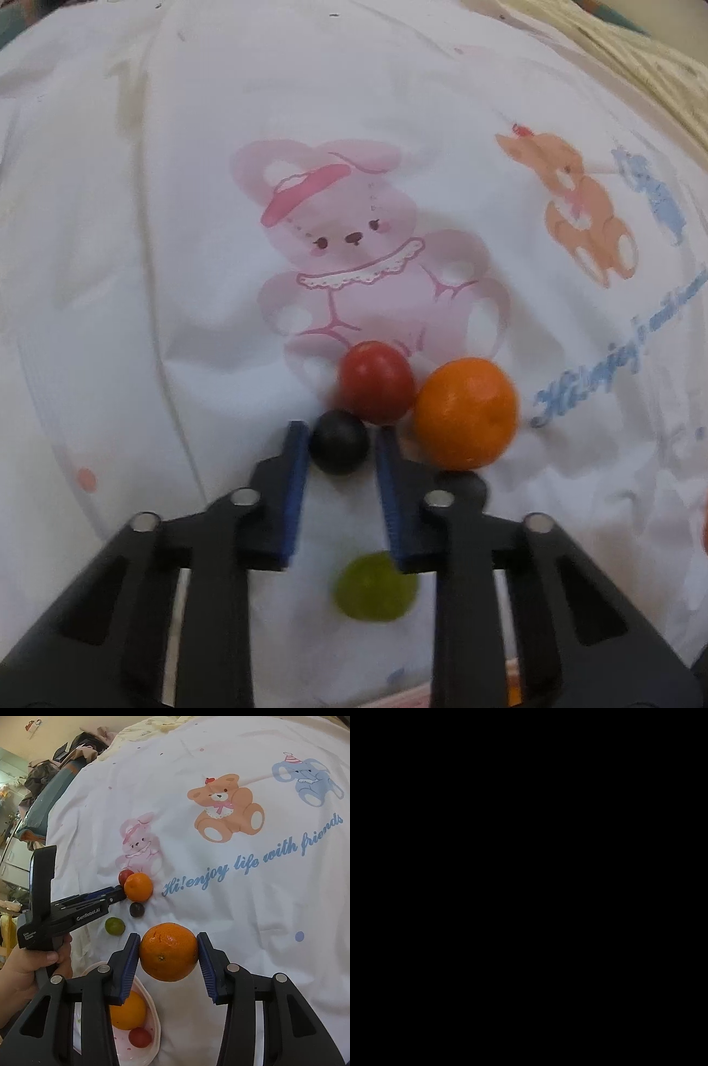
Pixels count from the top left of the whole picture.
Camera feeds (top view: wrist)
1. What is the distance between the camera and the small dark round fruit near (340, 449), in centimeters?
Around 12.0 cm.
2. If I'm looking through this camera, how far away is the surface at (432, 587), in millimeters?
The depth is 116 mm.
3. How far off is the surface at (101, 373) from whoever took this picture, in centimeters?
The depth is 10.9 cm.
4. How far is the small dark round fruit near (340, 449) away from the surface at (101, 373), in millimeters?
102 mm
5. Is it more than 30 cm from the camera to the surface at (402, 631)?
No
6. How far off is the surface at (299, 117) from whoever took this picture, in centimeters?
It's about 16.8 cm away.
